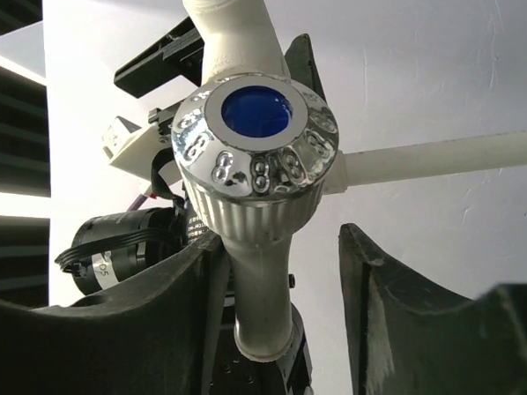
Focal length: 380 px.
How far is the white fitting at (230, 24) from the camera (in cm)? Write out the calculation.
True size ≈ 3.2 cm
Edge pixels: (199, 32), (268, 15)
Apparent size = √((268 - 199)² + (32 - 15)²) = 71 px
Depth = focal length × true size / apparent size = 380 × 3.2 / 71 = 17.1 cm
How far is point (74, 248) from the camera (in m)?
0.227
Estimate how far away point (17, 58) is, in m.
0.851
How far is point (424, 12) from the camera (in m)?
0.598
